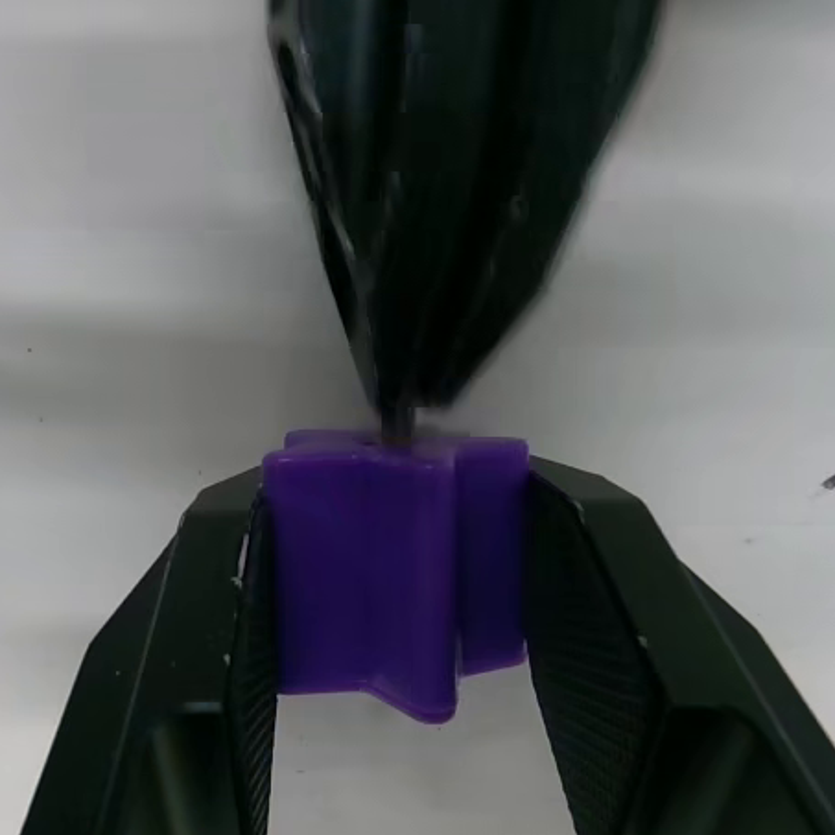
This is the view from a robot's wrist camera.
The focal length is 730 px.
Input: Width of the purple block at pixel column 395, row 568 please.
Output: 3 centimeters
